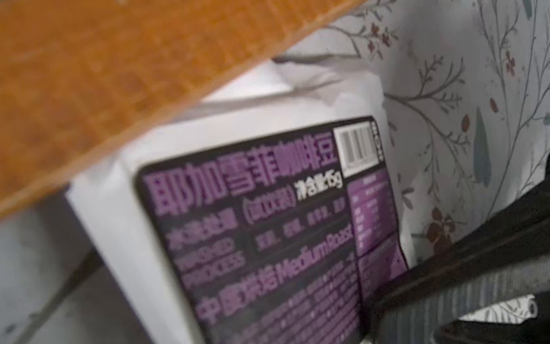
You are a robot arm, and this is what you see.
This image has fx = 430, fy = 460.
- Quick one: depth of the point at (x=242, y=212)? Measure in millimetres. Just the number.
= 89
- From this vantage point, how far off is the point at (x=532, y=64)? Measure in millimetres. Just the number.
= 231
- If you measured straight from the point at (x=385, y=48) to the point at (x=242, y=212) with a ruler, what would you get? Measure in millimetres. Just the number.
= 85
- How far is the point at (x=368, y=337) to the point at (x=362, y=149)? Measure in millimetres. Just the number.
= 49
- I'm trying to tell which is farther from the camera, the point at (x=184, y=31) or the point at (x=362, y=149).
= point at (x=362, y=149)
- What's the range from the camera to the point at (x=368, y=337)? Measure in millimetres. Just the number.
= 112
